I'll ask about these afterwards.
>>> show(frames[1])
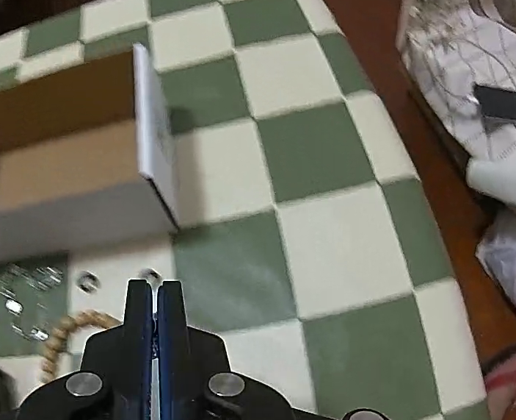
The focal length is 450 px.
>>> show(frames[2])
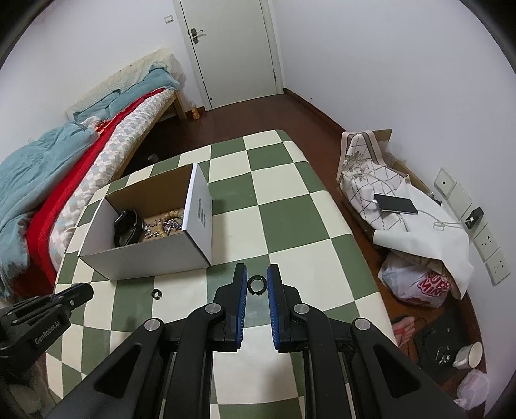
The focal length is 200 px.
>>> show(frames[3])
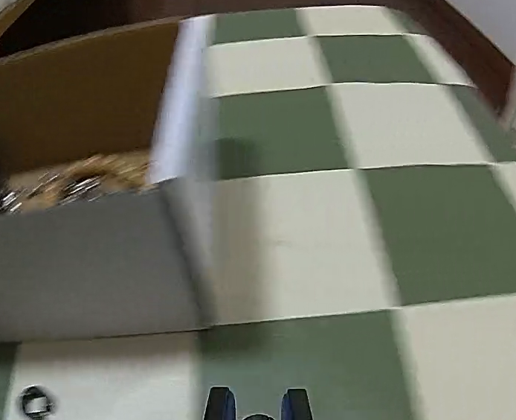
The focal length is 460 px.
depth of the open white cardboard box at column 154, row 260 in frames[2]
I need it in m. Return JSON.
{"estimate_m": 0.196}

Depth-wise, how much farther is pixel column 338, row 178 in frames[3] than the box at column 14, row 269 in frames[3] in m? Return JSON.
{"estimate_m": 0.081}

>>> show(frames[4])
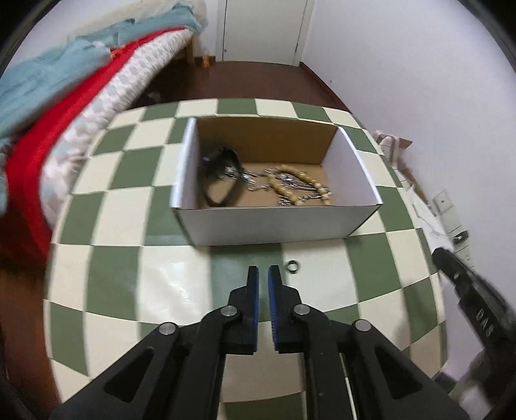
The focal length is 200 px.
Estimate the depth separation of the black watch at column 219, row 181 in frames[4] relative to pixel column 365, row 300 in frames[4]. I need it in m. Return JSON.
{"estimate_m": 0.048}

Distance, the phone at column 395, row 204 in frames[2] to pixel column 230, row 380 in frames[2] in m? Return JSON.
{"estimate_m": 0.600}

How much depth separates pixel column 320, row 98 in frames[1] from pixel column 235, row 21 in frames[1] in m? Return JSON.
{"estimate_m": 0.053}

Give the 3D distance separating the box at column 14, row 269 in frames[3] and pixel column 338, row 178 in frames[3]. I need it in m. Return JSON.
{"estimate_m": 0.142}

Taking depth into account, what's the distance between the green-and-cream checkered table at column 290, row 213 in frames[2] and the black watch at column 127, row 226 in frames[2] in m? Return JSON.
{"estimate_m": 0.254}

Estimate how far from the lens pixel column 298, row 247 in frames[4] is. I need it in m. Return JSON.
{"estimate_m": 0.200}

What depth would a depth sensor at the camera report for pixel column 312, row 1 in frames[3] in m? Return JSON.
{"estimate_m": 1.526}

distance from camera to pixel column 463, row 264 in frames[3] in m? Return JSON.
{"estimate_m": 0.170}

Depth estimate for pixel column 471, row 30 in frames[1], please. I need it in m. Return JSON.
{"estimate_m": 0.681}

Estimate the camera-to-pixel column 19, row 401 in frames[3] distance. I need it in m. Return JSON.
{"estimate_m": 0.142}

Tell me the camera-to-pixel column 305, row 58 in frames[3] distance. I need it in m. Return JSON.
{"estimate_m": 0.296}

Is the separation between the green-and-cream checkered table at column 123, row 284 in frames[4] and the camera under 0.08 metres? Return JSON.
{"estimate": false}

